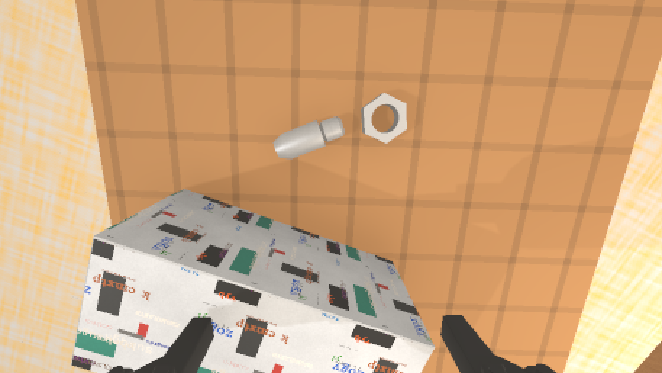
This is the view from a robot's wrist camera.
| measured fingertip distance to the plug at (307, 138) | 11 cm |
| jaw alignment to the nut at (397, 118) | 4 cm right, 8 cm up |
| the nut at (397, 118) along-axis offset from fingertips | 9 cm |
